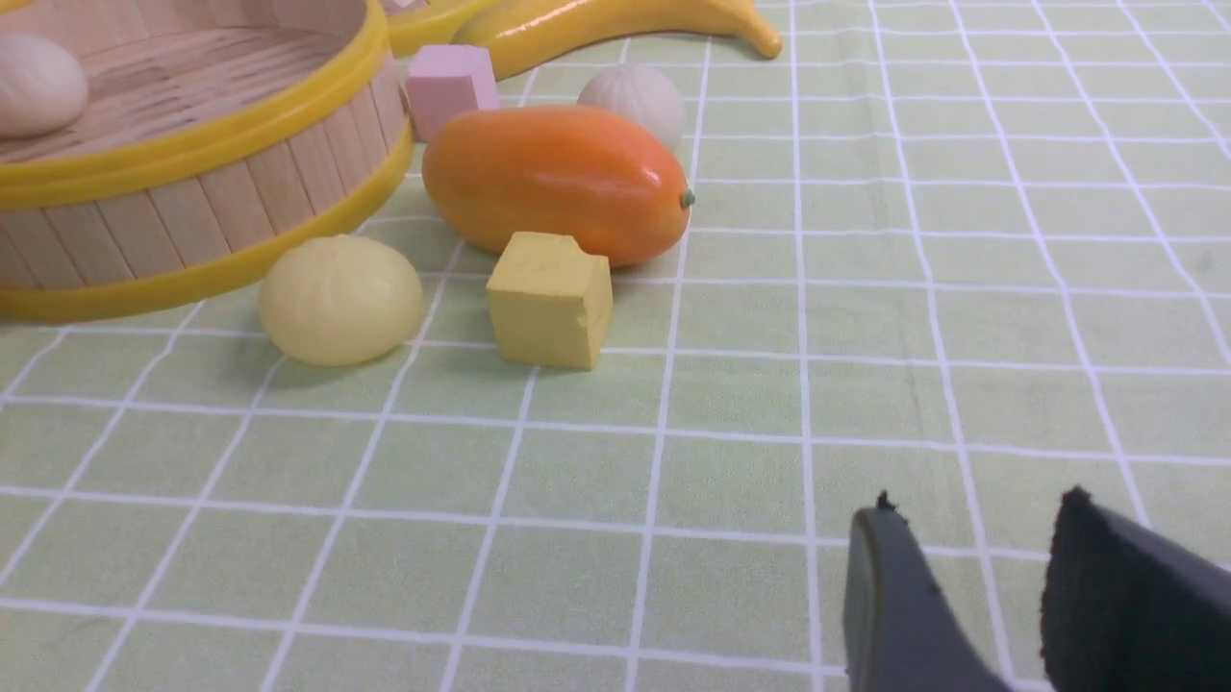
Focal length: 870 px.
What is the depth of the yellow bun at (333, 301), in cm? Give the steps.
True span ≈ 5.7 cm
Endpoints: (259, 311), (421, 290)
Apparent span = √((421 - 259)² + (311 - 290)²) = 163 px
Distance = focal length × true span / apparent span = 870 × 5.7 / 163 = 30.4 cm
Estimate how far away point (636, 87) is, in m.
0.381
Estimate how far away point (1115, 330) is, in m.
0.299
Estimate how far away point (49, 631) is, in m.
0.258
